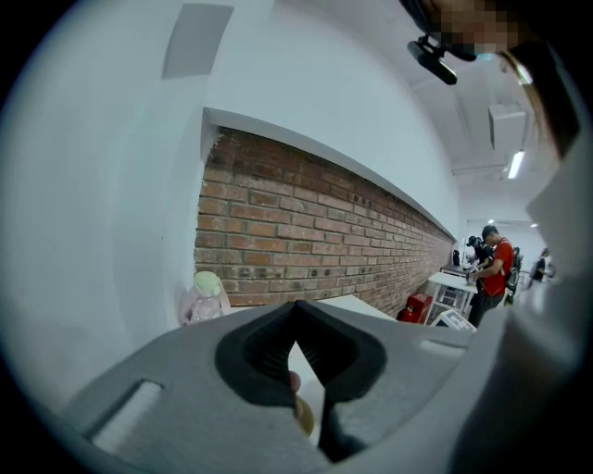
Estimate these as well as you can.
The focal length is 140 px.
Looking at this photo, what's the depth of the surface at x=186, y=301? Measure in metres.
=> 0.301 metres
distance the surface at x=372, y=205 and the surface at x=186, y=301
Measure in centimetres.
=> 99.2 centimetres
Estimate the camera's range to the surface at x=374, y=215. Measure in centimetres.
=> 81.5 centimetres
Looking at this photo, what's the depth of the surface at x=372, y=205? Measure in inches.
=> 31.5 inches
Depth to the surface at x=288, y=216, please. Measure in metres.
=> 0.571 metres
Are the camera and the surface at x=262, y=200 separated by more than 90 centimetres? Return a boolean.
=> false
